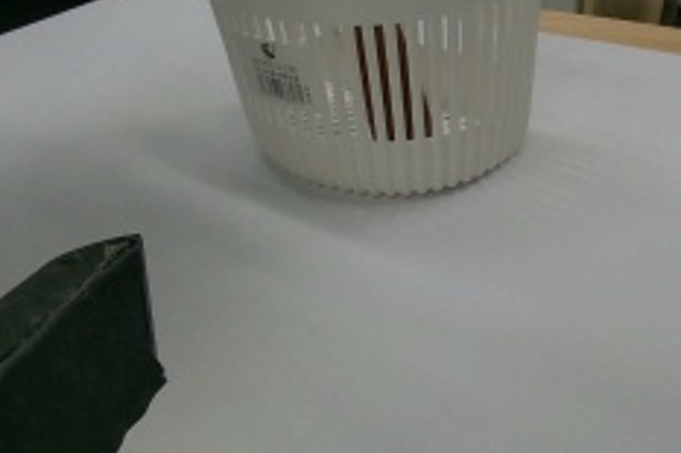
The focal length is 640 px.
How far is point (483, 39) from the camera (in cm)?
25.2
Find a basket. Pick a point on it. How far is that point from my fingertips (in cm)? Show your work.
Where the fingertips would meet: at (437, 255), depth: about 11.2 cm
Basket: at (381, 59), depth: about 24.6 cm
Ahead = object depth - fingertip depth = 24.6 - 11.2 = 13.4 cm
Right of the fingertips: about -1.1 cm
Down from the fingertips: about -6.8 cm
Straight-line distance = sqrt(ahead^2 + right^2 + down^2) = sqrt(13.4^2 + (-1.1)^2 + (-6.8)^2) = 15.1 cm
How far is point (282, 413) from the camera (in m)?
0.200
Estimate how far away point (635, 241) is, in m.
0.250
